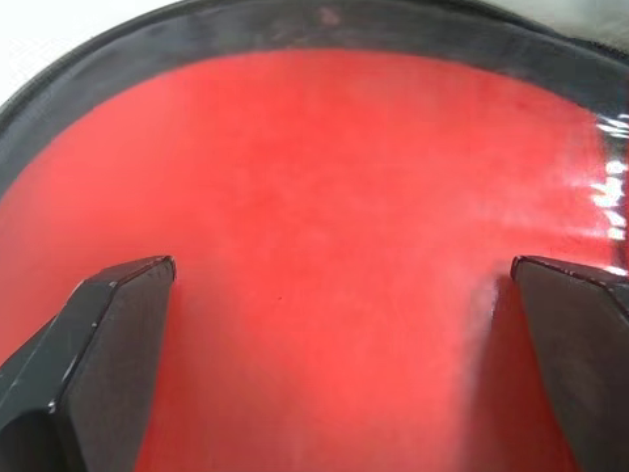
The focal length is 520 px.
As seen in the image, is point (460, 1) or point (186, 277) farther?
point (460, 1)

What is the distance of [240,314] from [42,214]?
5.1cm

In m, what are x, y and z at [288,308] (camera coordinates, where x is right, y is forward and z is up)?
(-0.005, 0.104, -0.015)

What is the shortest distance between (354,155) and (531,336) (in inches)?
2.19

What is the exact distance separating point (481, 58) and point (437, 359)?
0.083m

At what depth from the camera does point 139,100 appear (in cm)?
13.0

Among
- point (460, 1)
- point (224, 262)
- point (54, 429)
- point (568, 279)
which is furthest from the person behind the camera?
point (460, 1)

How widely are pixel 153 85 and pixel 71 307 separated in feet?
0.260

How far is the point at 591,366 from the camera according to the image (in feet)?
0.255

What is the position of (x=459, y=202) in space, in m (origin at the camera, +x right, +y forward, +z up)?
(0.032, 0.116, 0.007)

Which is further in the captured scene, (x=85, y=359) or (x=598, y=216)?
(x=598, y=216)

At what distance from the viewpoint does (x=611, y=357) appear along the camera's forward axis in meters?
0.073

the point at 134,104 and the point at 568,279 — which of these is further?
the point at 134,104

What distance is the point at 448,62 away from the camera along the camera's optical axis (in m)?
0.137

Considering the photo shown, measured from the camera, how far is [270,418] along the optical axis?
95 millimetres

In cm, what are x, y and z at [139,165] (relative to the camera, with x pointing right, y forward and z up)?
(-4.2, 12.1, 1.7)

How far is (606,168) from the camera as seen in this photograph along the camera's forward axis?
0.393 feet

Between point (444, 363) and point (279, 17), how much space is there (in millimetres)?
103

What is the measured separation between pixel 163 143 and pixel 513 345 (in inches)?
3.55

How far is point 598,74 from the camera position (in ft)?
0.434

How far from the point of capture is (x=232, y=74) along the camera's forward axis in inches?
5.31

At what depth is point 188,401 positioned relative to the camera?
0.096 meters

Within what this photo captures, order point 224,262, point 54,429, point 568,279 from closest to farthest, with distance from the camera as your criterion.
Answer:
point 54,429, point 568,279, point 224,262
